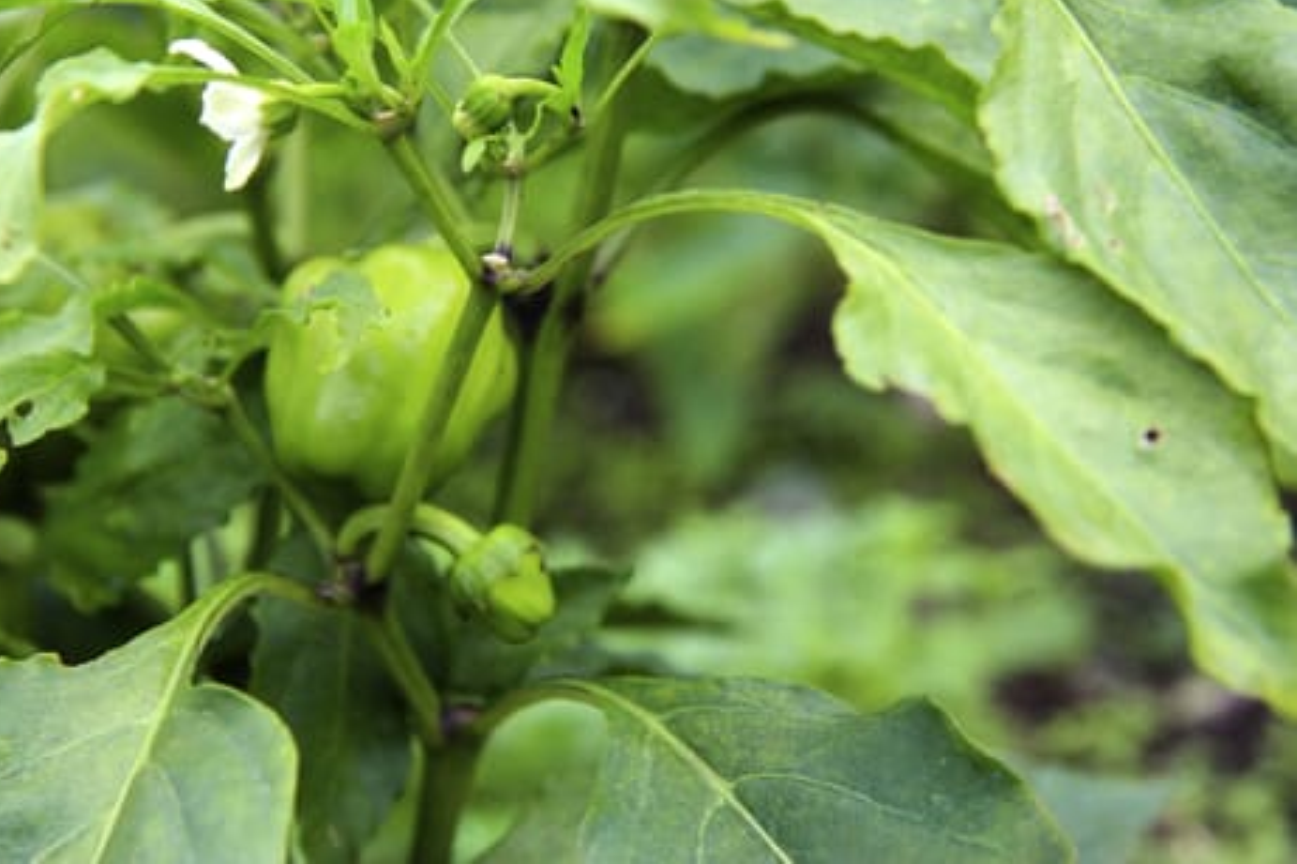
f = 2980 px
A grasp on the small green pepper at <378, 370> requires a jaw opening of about 4.7 centimetres.
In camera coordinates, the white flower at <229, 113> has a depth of 50.6 centimetres.
